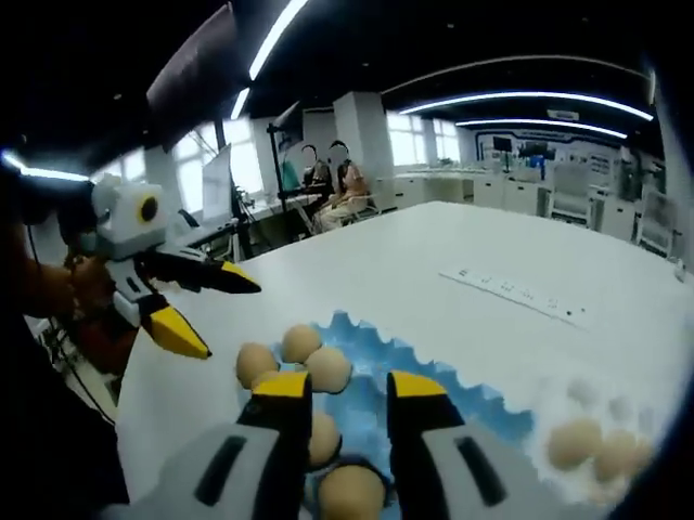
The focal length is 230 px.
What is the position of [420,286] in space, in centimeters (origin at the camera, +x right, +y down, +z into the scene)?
(11.2, 3.0, 35.2)

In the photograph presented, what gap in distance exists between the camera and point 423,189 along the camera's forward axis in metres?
2.84

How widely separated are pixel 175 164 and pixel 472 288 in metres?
4.70

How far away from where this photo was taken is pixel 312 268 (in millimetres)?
484

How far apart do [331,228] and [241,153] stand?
302.6 centimetres

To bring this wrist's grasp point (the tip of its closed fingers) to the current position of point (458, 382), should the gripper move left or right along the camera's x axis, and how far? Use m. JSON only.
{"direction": "right", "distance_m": 0.076}

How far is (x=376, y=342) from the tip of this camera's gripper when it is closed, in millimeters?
96

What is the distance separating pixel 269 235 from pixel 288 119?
3.774 ft

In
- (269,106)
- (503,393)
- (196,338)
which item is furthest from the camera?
(269,106)

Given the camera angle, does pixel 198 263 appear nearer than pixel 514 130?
Yes

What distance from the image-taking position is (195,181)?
127.49 inches

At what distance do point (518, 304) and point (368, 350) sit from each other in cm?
22.5

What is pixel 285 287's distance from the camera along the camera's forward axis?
0.42m

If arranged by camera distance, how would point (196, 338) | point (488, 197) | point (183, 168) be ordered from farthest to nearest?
point (183, 168), point (488, 197), point (196, 338)

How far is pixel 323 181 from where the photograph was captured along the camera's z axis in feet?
8.09

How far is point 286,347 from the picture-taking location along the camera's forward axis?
0.21m

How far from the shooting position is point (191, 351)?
11.9 cm

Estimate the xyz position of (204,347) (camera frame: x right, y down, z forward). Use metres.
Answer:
(-0.098, 0.053, 0.123)

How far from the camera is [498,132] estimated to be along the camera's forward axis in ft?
15.47

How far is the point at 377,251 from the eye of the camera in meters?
0.52

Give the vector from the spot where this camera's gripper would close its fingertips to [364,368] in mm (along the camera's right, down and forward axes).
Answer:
(1, 27, 44)

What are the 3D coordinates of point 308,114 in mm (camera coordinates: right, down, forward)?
(-897, -3318, 4035)

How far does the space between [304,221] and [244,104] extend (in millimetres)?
3125

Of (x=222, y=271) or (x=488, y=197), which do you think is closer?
(x=222, y=271)

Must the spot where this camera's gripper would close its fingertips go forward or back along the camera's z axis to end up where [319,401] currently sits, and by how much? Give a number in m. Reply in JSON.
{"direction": "forward", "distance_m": 0.021}

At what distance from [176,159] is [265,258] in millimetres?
4233

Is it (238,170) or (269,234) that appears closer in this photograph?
(269,234)
